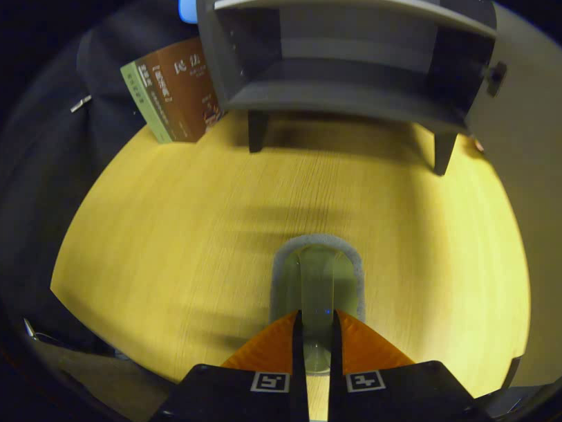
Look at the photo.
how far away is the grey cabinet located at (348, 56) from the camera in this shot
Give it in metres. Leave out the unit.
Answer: 0.413
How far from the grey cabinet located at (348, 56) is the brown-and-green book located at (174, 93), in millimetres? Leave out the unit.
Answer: 406
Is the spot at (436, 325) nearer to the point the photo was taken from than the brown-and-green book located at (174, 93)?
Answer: yes
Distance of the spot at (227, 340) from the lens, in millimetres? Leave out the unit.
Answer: 237
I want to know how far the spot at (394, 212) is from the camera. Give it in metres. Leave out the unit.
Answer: 0.293
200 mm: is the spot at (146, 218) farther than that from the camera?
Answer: yes
